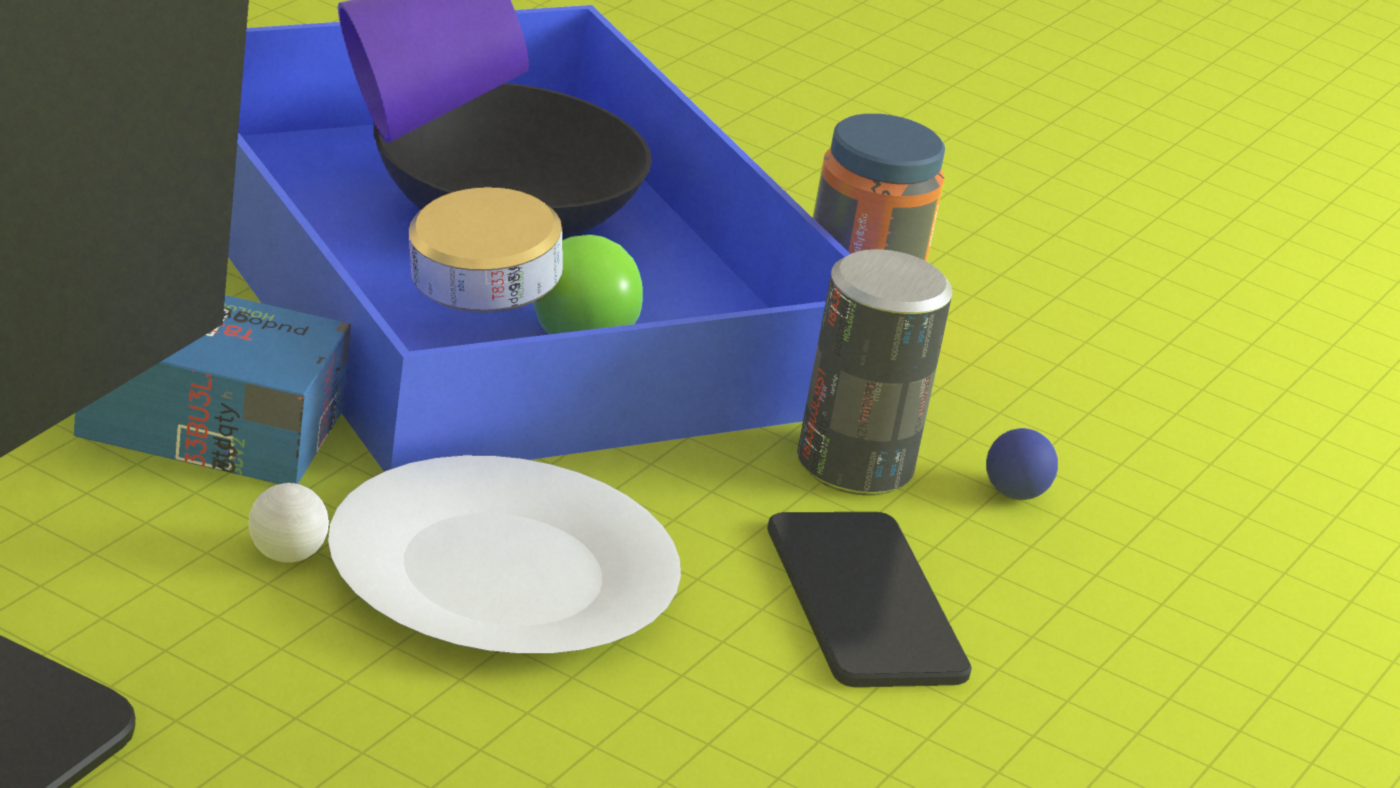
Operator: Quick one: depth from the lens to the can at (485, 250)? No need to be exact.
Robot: About 171 cm from the camera.
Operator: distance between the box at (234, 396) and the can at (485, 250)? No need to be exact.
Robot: 18 cm
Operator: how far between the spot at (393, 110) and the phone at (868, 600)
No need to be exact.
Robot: Best guess: 44 cm.
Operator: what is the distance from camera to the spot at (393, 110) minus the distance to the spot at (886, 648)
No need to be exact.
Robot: 26 cm.
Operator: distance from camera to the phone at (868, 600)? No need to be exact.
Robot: It's roughly 161 cm from the lens.
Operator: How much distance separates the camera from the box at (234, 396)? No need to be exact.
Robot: It's roughly 161 cm from the lens.
